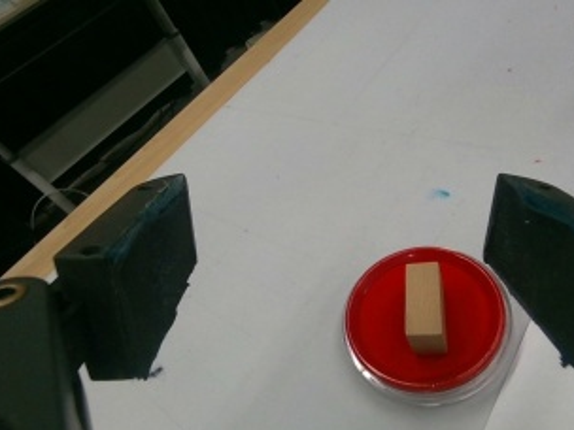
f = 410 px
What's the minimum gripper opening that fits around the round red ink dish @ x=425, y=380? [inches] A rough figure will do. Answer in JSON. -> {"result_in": 3}
